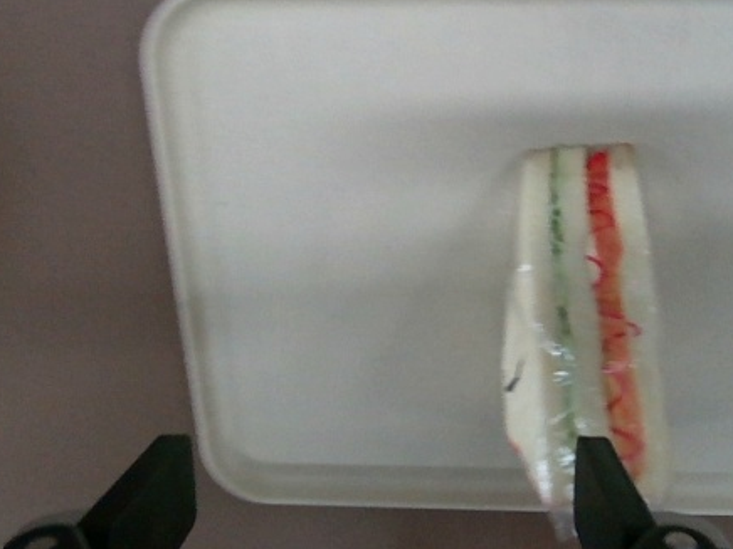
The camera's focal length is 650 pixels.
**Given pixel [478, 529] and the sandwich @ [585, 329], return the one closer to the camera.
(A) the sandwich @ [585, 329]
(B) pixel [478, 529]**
A

